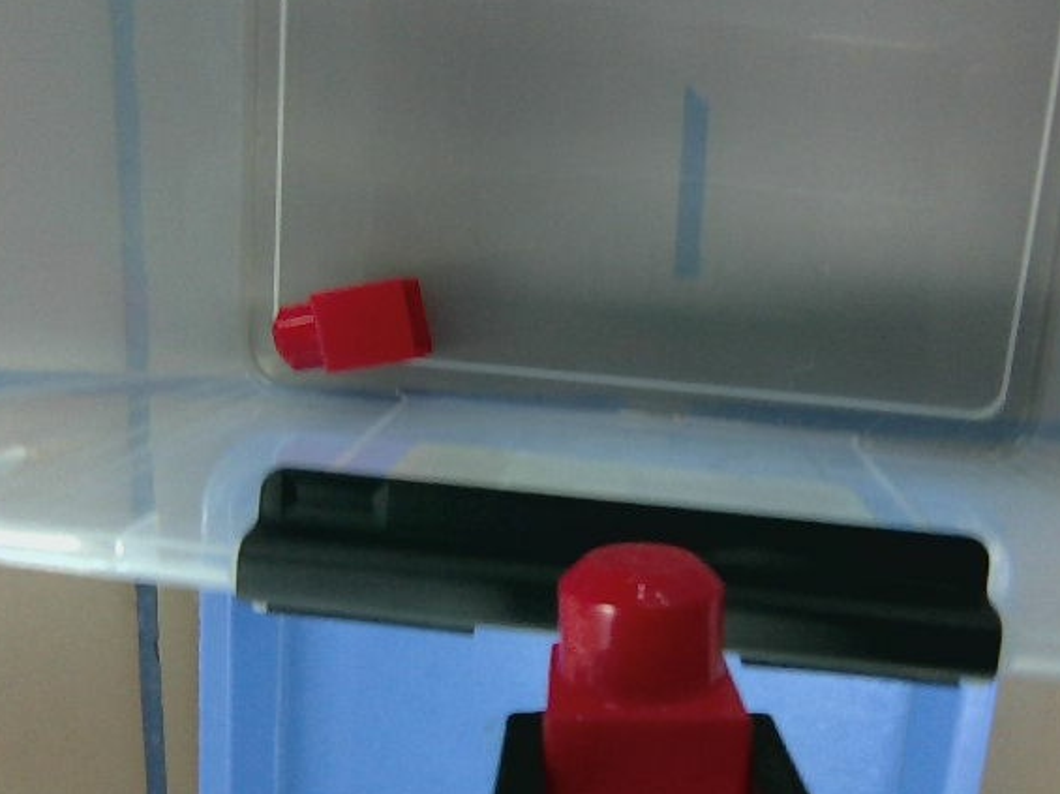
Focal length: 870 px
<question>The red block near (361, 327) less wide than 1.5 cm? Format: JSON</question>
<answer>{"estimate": false}</answer>
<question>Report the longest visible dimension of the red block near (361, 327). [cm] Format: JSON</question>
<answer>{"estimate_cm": 6.1}</answer>
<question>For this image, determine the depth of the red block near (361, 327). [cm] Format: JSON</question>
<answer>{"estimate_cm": 33.5}</answer>
